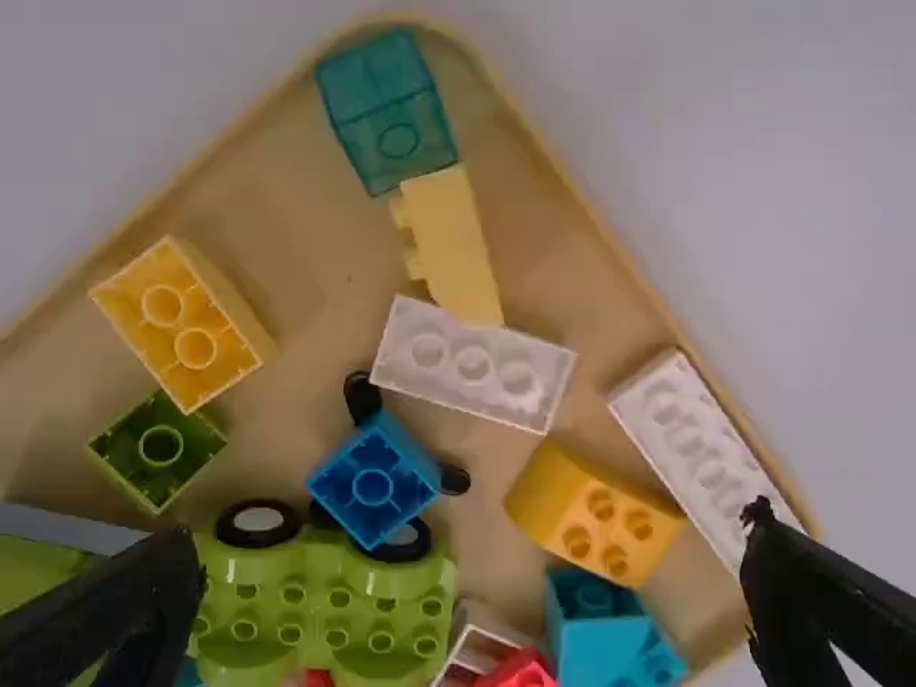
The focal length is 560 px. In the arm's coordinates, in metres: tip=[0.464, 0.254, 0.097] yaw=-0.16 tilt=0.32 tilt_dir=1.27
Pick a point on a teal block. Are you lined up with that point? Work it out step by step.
Teal block: at (388, 108)
Spot straight below the gripper: (459, 407)
Gap right in the picture ~ -0.019 m
Gap up in the picture ~ 0.094 m
Picture right, in the arm's axes = (cos(yaw), sin(yaw)) = (cos(-0.16), sin(-0.16)) = (0.987, -0.159)
Picture up, in the arm's axes = (-sin(yaw), cos(yaw)) = (0.159, 0.987)
Move = gap right * picture right + gap up * picture up = -0.019 * (0.987, -0.159) + 0.094 * (0.159, 0.987) = (-0.004, 0.096) m
Target = tip + move = (0.464, 0.254) + (-0.004, 0.096) = (0.460, 0.350) m
Length of the move = sqrt((-0.004)**2 + 0.096**2) = 0.096 m
Lined up (within 0.02 m)? 0.096 >= 0.02, so no
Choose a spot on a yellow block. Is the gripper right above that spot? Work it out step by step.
Yellow block: at (188, 322)
Spot straight below the gripper: (459, 407)
Gap right in the picture ~ -0.086 m
Gap up in the picture ~ 0.032 m
Picture right, in the arm's axes = (cos(yaw), sin(yaw)) = (cos(-0.16), sin(-0.16)) = (0.987, -0.159)
Picture up, in the arm's axes = (-sin(yaw), cos(yaw)) = (0.159, 0.987)
Move = gap right * picture right + gap up * picture up = -0.086 * (0.987, -0.159) + 0.032 * (0.159, 0.987) = (-0.080, 0.045) m
Target = tip + move = (0.464, 0.254) + (-0.080, 0.045) = (0.384, 0.299) m
Length of the move = sqrt((-0.080)**2 + 0.045**2) = 0.092 m
Lined up (within 0.02 m)? 0.092 >= 0.02, so no
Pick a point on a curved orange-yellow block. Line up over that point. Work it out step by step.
Curved orange-yellow block: at (594, 513)
Spot straight below the gripper: (459, 407)
Gap right in the picture ~ 0.048 m
Gap up in the picture ~ -0.039 m
Picture right, in the arm's axes = (cos(yaw), sin(yaw)) = (cos(-0.16), sin(-0.16)) = (0.987, -0.159)
Picture up, in the arm's axes = (-sin(yaw), cos(yaw)) = (0.159, 0.987)
Move = gap right * picture right + gap up * picture up = 0.048 * (0.987, -0.159) + (-0.039) * (0.159, 0.987) = (0.041, -0.046) m
Target = tip + move = (0.464, 0.254) + (0.041, -0.046) = (0.505, 0.208) m
Length of the move = sqrt(0.041**2 + (-0.046)**2) = 0.062 m
Lined up before moving (within 0.02 m)? 0.062 >= 0.02, so no
